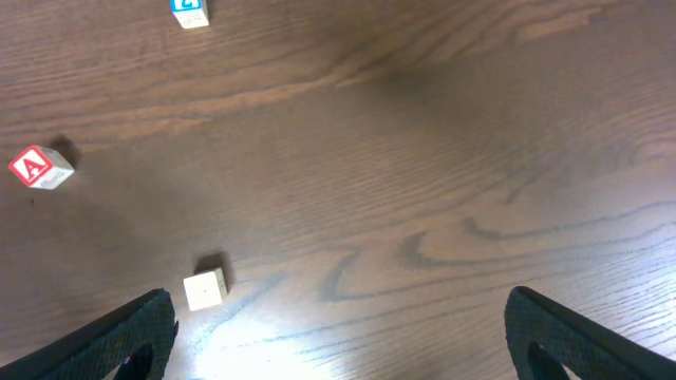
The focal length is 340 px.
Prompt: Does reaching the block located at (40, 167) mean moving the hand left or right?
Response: From what I can see, left.

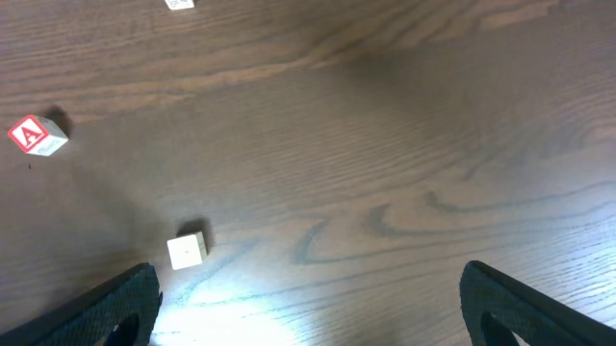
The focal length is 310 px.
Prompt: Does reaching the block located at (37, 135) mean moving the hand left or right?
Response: From what I can see, left.

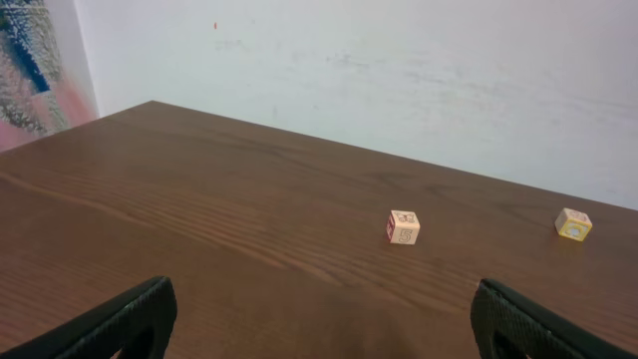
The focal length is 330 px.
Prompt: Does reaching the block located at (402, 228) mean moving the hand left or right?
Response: From what I can see, right.

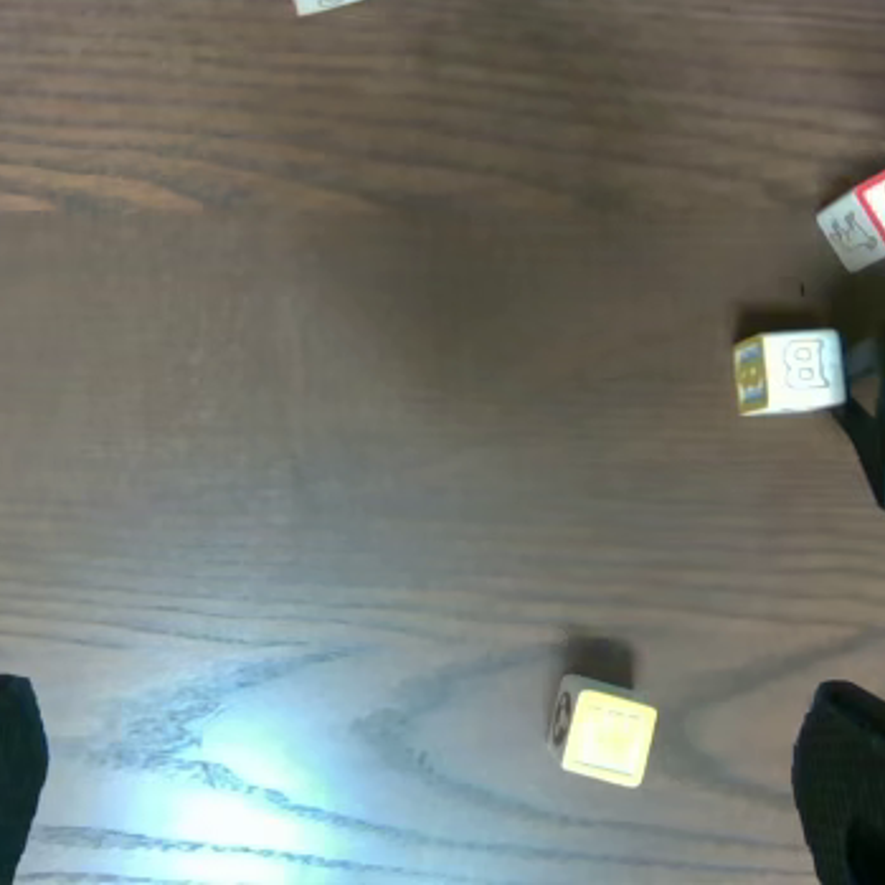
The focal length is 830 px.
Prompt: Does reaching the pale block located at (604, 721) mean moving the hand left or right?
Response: From what I can see, right.

